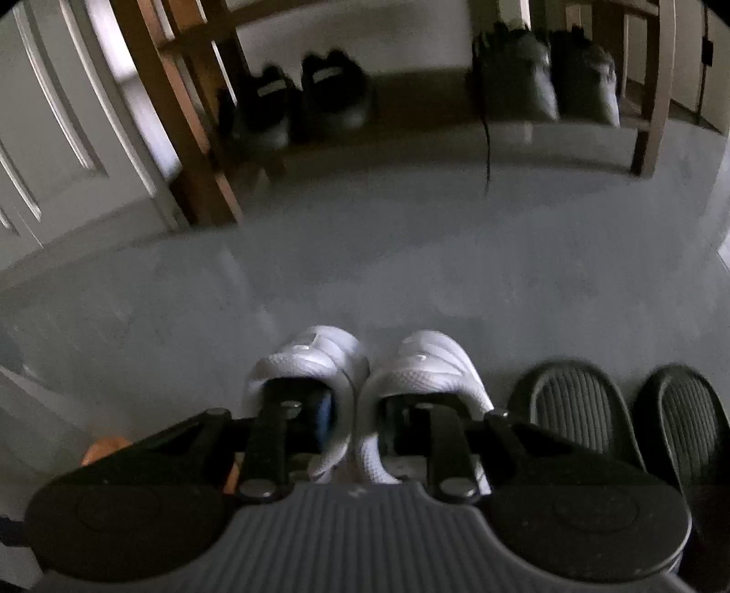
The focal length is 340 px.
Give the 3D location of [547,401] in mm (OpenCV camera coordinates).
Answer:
(139, 71, 224)

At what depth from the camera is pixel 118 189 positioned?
1.312 ft

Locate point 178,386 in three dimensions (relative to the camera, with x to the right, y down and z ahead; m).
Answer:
(-0.192, 0.081, 0.308)

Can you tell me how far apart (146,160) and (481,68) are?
463mm

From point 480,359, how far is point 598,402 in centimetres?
10.7

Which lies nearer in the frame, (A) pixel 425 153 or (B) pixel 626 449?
(B) pixel 626 449

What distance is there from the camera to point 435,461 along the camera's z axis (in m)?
0.064

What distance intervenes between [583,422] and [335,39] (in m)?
0.744

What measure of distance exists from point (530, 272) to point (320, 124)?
0.274 meters

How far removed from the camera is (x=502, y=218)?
1.192 ft

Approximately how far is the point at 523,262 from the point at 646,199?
0.258 meters

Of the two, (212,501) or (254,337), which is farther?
(254,337)

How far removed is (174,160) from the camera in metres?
0.441

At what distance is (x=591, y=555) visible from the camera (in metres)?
0.032

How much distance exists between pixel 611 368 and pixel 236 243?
457mm

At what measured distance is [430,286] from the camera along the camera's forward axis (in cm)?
32.4

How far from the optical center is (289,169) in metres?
0.539

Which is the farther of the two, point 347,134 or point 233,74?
point 233,74

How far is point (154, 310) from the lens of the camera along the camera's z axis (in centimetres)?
38.7

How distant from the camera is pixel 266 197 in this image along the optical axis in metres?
0.495

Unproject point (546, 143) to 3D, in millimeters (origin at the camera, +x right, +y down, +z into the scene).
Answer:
(298, -268, 450)

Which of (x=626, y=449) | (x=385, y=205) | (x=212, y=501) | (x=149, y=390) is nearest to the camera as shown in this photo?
(x=212, y=501)

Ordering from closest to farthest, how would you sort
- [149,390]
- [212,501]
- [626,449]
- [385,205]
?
[212,501], [626,449], [149,390], [385,205]
